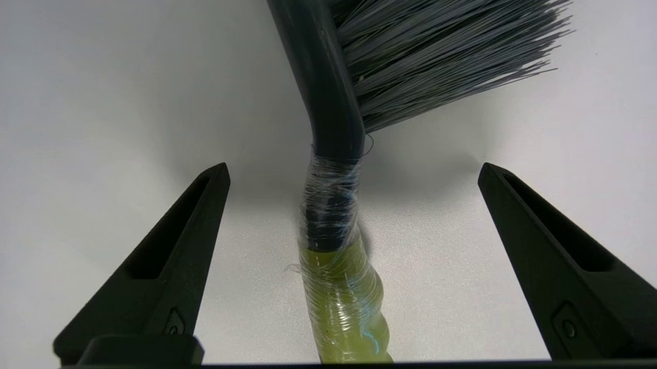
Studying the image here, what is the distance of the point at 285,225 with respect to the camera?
13.7 cm

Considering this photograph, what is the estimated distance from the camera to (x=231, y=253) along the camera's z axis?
0.455 ft

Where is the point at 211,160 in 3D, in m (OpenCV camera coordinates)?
(-0.047, -0.011, 0.128)

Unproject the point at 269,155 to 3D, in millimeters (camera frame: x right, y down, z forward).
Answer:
(-25, -13, 129)

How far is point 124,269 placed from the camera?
0.073 meters

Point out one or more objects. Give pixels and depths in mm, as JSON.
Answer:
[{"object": "brush", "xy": [329, 169], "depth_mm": 100}]

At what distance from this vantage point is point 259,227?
13.7 cm

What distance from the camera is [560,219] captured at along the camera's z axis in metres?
0.088

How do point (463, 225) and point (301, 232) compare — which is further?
point (463, 225)

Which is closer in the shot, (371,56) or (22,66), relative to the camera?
(371,56)

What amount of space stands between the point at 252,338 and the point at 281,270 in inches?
1.48

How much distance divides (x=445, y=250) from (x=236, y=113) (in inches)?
4.07

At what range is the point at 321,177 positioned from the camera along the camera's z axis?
10.2 cm

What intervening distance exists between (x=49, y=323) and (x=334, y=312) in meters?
0.128

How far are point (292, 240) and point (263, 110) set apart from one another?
0.054m

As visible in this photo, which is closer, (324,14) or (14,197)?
(324,14)

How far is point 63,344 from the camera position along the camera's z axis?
0.191ft

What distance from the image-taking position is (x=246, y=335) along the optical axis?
0.493ft
